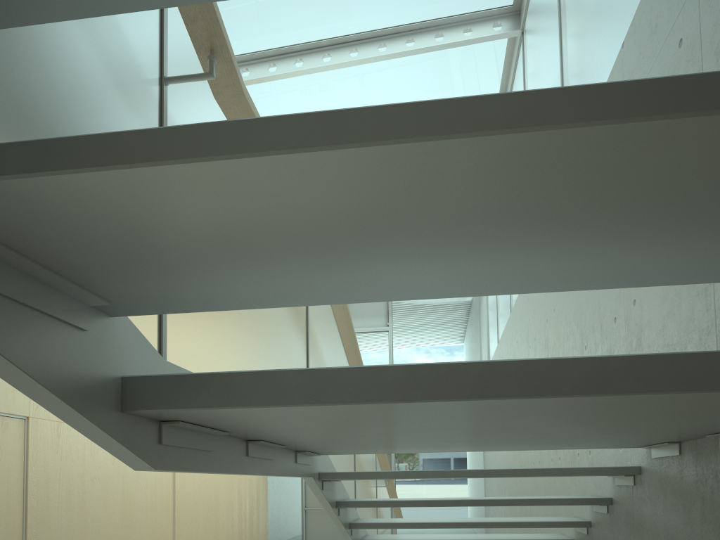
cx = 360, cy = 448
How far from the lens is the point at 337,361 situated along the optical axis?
373cm

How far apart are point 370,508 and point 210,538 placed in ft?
17.6

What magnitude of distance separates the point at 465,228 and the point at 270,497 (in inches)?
501

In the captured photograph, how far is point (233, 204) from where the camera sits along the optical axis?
672 mm

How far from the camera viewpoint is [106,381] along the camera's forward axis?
108 cm

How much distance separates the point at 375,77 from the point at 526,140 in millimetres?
7617

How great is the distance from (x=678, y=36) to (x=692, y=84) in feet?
7.47

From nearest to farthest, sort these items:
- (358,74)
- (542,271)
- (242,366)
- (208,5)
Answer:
(542,271), (208,5), (242,366), (358,74)

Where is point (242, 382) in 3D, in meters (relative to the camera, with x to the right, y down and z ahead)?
(-0.22, -0.12, 1.10)

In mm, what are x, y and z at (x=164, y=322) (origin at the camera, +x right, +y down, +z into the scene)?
(-444, -287, 1355)

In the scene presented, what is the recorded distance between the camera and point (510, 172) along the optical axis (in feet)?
2.01

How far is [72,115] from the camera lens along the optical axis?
1036mm

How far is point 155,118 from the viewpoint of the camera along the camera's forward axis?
1.34 meters

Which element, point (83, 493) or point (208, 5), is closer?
point (208, 5)

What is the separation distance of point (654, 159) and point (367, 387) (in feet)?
1.90

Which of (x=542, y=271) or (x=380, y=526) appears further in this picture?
(x=380, y=526)

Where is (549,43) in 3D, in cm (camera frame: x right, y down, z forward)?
(152, -325, 479)

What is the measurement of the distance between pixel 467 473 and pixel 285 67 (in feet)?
18.8

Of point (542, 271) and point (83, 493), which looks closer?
point (542, 271)

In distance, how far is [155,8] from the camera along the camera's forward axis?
590mm

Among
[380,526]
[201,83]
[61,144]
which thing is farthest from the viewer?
[380,526]

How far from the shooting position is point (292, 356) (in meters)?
2.56

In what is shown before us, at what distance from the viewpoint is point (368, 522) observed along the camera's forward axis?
13.0 ft
